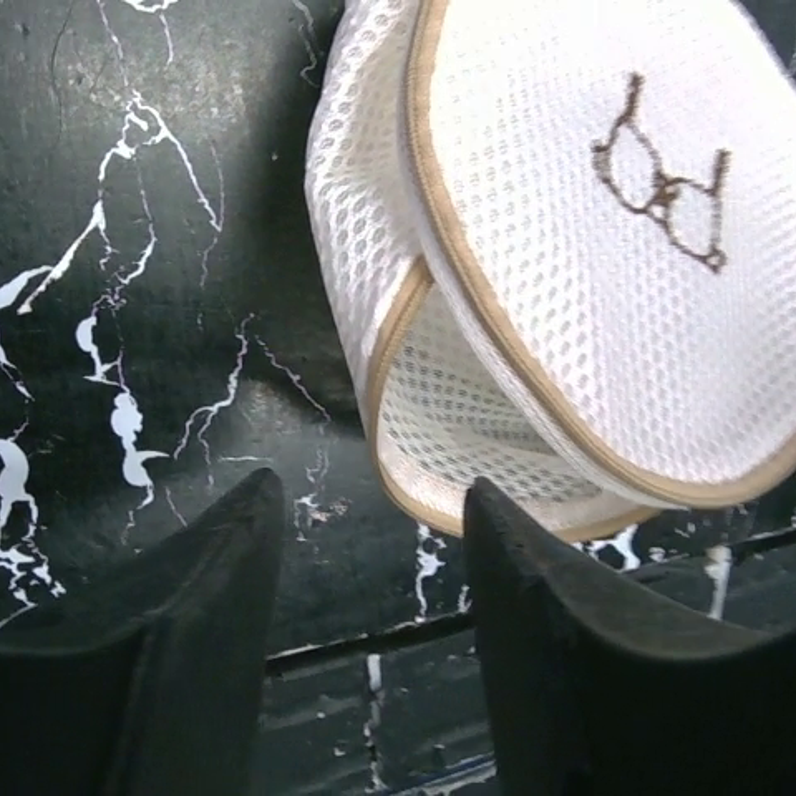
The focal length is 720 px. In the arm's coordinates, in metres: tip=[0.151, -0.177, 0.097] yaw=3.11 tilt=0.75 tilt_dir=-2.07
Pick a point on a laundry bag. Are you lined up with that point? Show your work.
Laundry bag: at (587, 256)
Spot straight below the gripper: (269, 407)
Error right in the picture ~ 0.060 m
Error up in the picture ~ 0.048 m
Picture right, in the arm's axes = (cos(yaw), sin(yaw)) = (cos(3.11), sin(3.11)) = (-1.000, 0.032)
Picture up, in the arm's axes = (-sin(yaw), cos(yaw)) = (-0.032, -1.000)
Move = error right * picture right + error up * picture up = 0.060 * (-1.000, 0.032) + 0.048 * (-0.032, -1.000) = (-0.062, -0.046) m
Goal = tip + move = (0.151, -0.177) + (-0.062, -0.046) = (0.089, -0.223) m
Distance to move = sqrt((-0.062)**2 + (-0.046)**2) = 0.077 m
Lined up (within 0.02 m)? 0.077 >= 0.02, so no
